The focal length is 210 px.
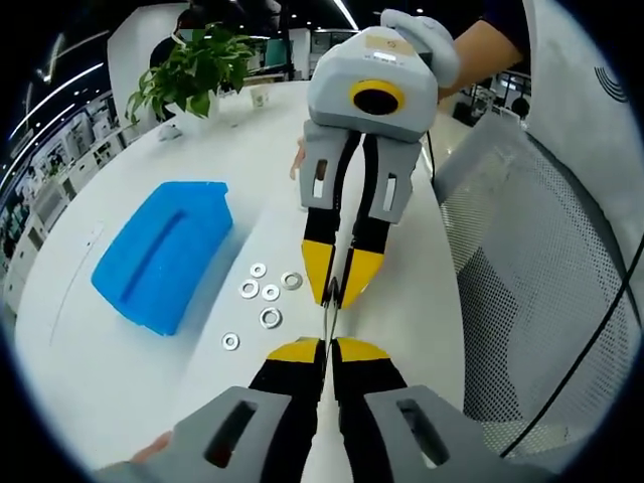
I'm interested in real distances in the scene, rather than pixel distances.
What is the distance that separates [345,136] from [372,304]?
0.135 m

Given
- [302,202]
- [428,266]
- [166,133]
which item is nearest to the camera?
[302,202]

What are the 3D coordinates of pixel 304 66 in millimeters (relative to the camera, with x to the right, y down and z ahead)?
(-605, -5065, 4537)

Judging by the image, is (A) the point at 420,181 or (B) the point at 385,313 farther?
(A) the point at 420,181

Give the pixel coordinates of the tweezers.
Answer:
(329, 314)

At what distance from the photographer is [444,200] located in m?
0.291

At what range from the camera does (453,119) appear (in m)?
3.662

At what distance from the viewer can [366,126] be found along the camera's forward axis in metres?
0.115

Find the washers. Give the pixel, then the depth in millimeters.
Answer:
(265,295), 178 millimeters

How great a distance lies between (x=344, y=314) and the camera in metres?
0.169

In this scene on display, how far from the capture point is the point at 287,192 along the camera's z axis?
0.279 metres

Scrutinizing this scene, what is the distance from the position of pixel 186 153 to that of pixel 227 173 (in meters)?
0.212

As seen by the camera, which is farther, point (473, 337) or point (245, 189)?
point (245, 189)

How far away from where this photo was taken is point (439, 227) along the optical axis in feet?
0.778

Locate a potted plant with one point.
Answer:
[187,62]

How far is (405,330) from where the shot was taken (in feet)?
0.516

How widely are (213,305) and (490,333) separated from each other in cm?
27.9

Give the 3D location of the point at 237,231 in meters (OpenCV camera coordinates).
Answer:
(-0.101, -0.013, 0.230)

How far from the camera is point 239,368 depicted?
0.441ft

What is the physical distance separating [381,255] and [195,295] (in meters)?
0.173
